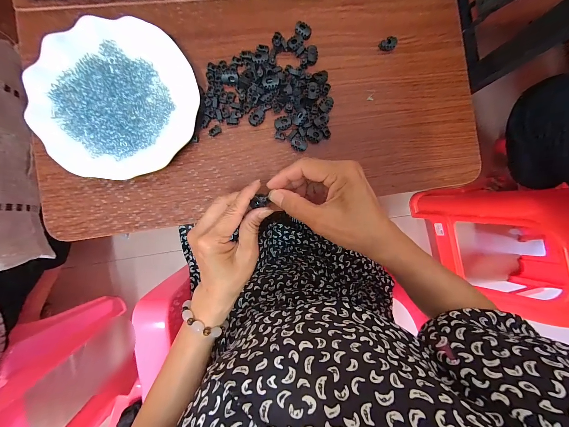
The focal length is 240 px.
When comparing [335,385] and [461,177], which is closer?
[335,385]

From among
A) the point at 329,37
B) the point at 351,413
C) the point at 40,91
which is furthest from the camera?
the point at 329,37

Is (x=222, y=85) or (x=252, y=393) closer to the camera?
(x=252, y=393)

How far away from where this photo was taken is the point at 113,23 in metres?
0.282

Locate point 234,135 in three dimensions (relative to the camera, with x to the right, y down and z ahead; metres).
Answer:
(-0.067, -0.104, 0.322)

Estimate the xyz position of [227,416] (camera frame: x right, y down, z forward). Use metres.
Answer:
(-0.041, 0.145, 0.173)

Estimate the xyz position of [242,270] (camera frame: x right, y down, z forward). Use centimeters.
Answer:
(-4.5, 6.1, 25.6)

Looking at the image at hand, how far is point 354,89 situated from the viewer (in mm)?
331

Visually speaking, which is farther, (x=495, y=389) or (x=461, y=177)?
(x=461, y=177)

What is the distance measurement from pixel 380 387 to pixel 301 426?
0.202ft

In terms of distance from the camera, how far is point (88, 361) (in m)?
0.764

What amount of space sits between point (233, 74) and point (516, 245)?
116.4cm

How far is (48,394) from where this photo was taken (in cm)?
69.2

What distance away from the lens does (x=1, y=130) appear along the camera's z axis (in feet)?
1.227

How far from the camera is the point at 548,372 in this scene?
17.7 centimetres

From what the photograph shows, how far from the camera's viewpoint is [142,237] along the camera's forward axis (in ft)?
2.643

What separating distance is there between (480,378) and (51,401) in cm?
105.5

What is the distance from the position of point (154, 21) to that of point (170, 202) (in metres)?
0.238

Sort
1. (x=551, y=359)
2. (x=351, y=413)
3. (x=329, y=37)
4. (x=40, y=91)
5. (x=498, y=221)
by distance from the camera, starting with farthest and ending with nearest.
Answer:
1. (x=498, y=221)
2. (x=329, y=37)
3. (x=40, y=91)
4. (x=551, y=359)
5. (x=351, y=413)

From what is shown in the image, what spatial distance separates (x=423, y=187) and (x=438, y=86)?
0.145 metres

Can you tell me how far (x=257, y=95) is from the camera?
30.6cm

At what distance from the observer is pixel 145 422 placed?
0.267 m

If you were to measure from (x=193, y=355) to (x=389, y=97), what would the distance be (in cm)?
41.1
